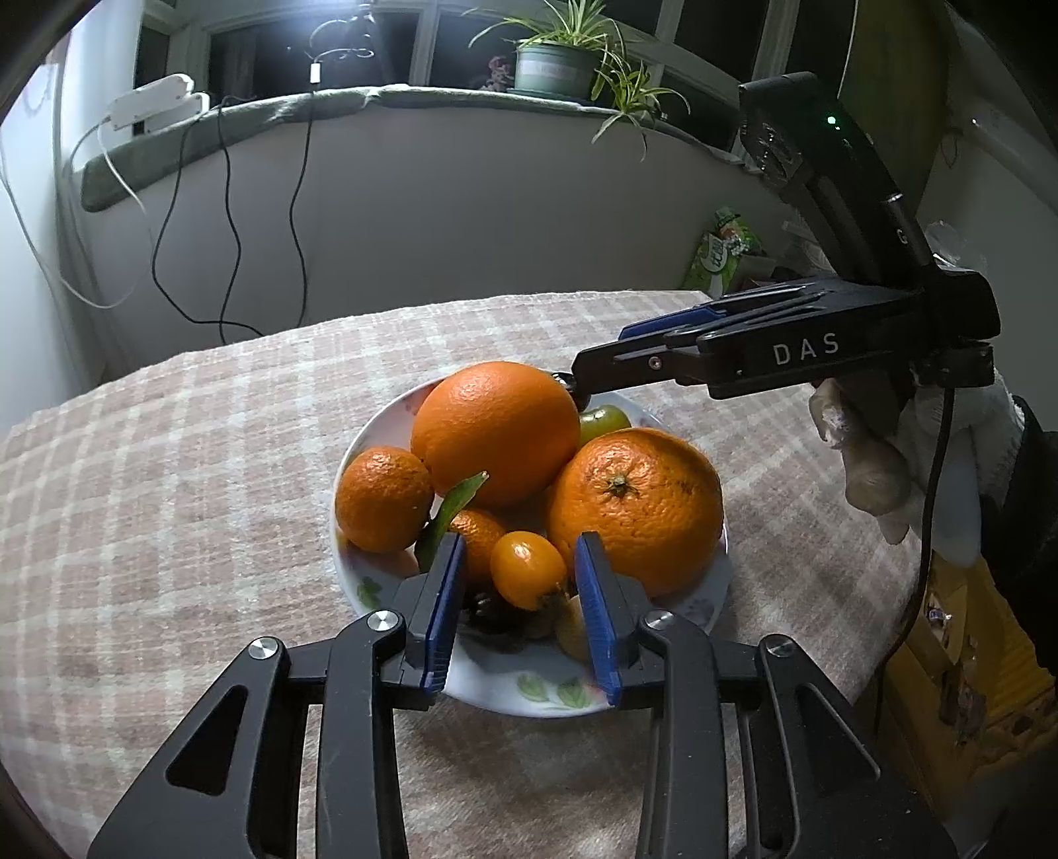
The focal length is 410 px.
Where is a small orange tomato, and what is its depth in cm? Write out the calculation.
Position in the image: (527, 565)
Edge pixels: (497, 590), (553, 546)
Size in pixels = √((553 - 497)² + (590 - 546)²) = 71 px
Physical size ≈ 2.3 cm
Distance = focal length · physical size / size in pixels = 410 · 2.3 / 71 = 13.3 cm
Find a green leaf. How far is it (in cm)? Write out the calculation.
Position in the image: (461, 493)
Edge pixels: (417, 562), (473, 476)
Size in pixels = √((473 - 417)² + (562 - 476)²) = 103 px
Physical size ≈ 3.8 cm
Distance = focal length · physical size / size in pixels = 410 · 3.8 / 103 = 15.1 cm
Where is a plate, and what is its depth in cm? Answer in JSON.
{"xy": [537, 681], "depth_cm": 12.3}
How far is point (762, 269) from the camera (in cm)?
78.2
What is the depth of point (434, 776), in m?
0.110
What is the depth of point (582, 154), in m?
0.537
